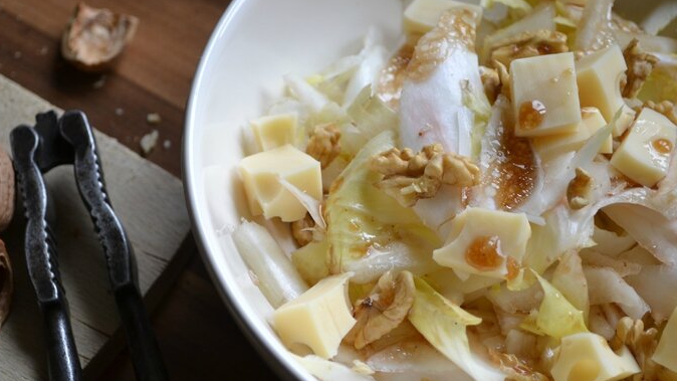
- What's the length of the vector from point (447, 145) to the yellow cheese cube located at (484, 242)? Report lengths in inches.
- Approximately 1.5 in
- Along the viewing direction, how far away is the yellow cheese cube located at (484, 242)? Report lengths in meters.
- Approximately 0.346 m
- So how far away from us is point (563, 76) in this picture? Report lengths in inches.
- Approximately 14.3 in
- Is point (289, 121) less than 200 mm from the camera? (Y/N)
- N
